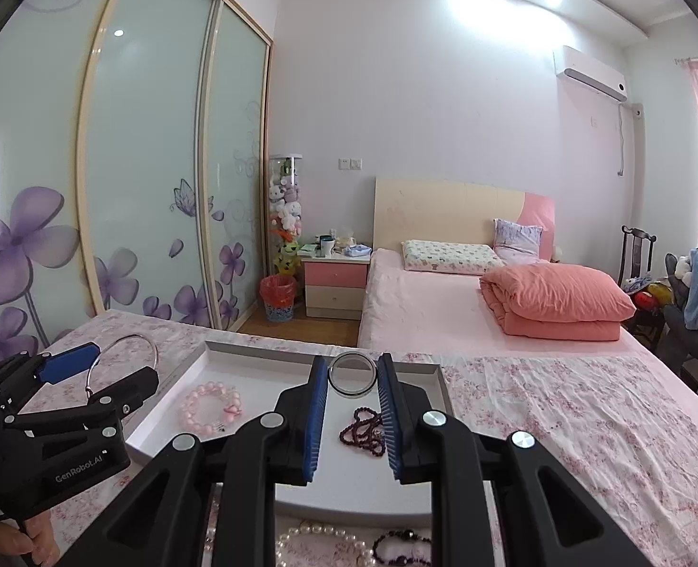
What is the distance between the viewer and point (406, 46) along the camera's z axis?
1731mm

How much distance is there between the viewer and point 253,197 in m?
2.060

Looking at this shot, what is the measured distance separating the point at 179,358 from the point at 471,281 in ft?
5.137

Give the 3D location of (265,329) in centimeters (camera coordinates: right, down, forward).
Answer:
(-57.5, 31.6, 194.3)

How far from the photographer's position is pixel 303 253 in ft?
6.786

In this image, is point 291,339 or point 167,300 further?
point 291,339

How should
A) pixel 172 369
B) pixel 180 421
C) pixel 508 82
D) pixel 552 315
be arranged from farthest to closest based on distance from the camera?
pixel 508 82, pixel 552 315, pixel 172 369, pixel 180 421

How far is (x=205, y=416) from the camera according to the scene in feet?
0.923

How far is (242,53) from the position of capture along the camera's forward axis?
57.02 inches

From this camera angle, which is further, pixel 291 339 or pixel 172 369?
pixel 291 339

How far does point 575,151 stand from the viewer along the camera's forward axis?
5.826 feet

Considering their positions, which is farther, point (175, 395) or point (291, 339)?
point (291, 339)

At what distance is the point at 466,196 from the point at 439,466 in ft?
7.324

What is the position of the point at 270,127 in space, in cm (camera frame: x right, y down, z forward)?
(-63.4, -125.4, 205.9)

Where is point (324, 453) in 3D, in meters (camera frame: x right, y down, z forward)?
(-0.025, 0.166, 0.253)

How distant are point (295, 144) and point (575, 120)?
8.026 feet

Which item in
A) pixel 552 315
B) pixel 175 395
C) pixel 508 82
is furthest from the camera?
pixel 508 82

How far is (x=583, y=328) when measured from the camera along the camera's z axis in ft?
3.075

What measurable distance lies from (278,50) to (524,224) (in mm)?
2461

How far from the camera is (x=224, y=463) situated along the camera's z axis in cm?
6.2

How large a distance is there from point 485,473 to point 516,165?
2471 mm

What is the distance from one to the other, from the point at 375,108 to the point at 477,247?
4.227 ft

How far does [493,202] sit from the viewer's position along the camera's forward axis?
6.498 ft
